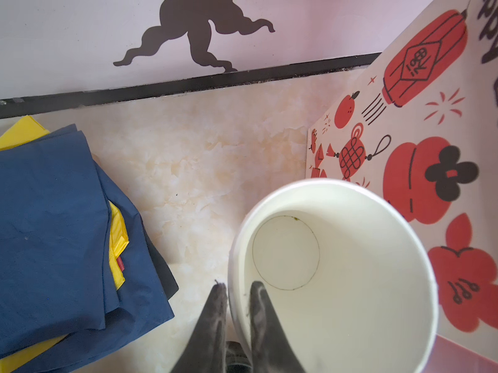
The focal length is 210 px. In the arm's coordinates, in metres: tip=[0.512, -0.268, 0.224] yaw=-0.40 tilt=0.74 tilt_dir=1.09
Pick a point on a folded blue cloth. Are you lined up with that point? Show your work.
Folded blue cloth: at (30, 232)
Going straight down, the gripper lands at: (223, 258)
Offset right in the image: about -0.221 m
Offset up in the image: about 0.032 m
Image right, in the arm's axes = (cos(yaw), sin(yaw)) = (cos(-0.40), sin(-0.40)) = (0.921, -0.389)
Image up, in the arm's axes = (-sin(yaw), cos(yaw)) = (0.389, 0.921)
Move = offset right * image right + offset up * image up = -0.221 * (0.921, -0.389) + 0.032 * (0.389, 0.921) = (-0.191, 0.115) m
Goal = tip + move = (0.512, -0.268) + (-0.191, 0.115) = (0.321, -0.153) m
Length of the move = sqrt((-0.191)^2 + 0.115^2) = 0.223 m
Lined up (within 0.02 m)? 0.223 >= 0.02, so no
